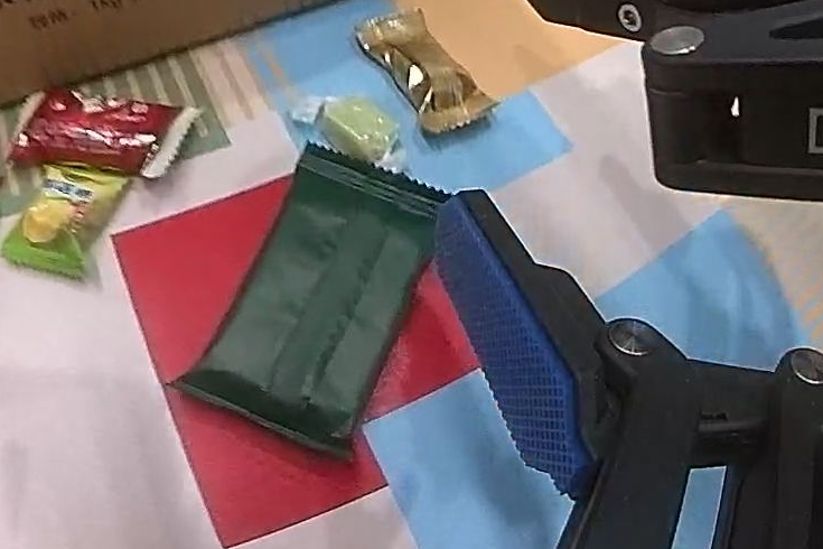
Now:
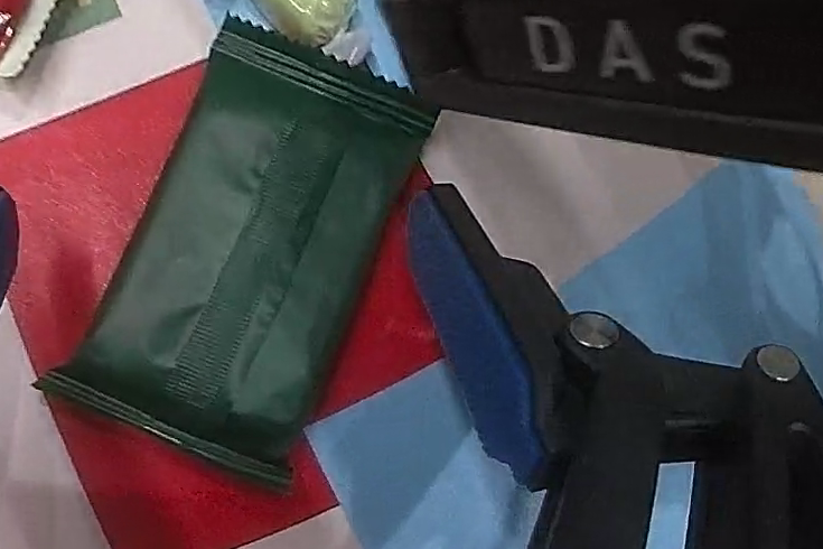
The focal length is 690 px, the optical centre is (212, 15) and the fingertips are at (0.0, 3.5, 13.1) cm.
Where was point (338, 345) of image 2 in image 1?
[389, 358]
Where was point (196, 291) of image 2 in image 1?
[284, 323]
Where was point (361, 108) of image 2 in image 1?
[401, 203]
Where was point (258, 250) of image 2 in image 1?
[328, 296]
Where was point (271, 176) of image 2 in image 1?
[339, 248]
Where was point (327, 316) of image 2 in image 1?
[379, 339]
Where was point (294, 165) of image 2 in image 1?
[354, 241]
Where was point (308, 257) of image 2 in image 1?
[364, 301]
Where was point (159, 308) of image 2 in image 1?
[257, 334]
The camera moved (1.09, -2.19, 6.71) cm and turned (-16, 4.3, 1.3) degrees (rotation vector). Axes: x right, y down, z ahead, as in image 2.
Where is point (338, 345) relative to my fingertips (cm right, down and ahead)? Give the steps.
Same point in image 1: (389, 358)
Lens distortion: too large to triangulate
Depth by eye ≈ 12.4 cm
Right of the camera ≈ 2.5 cm
Down from the camera ≈ 6.5 cm
From the fingertips = (right, down, depth) - fingertips = (2.5, 6.5, 12.4) - (0.0, 3.5, 13.1) = (2.5, 3.0, -0.7) cm
Would closing now pinch that exact spot? no
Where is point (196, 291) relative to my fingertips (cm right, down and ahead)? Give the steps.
Same point in image 1: (284, 323)
Lens distortion: large, but it has little effect on this depth
With the camera's turn undone = (284, 323) rotated by (16, -4.3, -1.3) degrees = (232, 111)
Parallax in y = 111 - 291 = -180 px
Pixels from centre = 111 - 15 = 96 px
Depth = (focal length * move down - pixels from centre * move ahead) / parallax = (690 * (-2.19) - 96 * 6.71) / (-180) = (-1511.1 - 644.16) / (-180) = -2155.26 / (-180) = 12.0 cm
Right of the camera ≈ -0.3 cm
Down from the camera ≈ 5.1 cm
From the fingertips = (right, down, depth) - fingertips = (-0.3, 5.1, 12.0) - (0.0, 3.5, 13.1) = (-0.3, 1.6, -1.1) cm
Would closing now pinch that exact spot? maybe
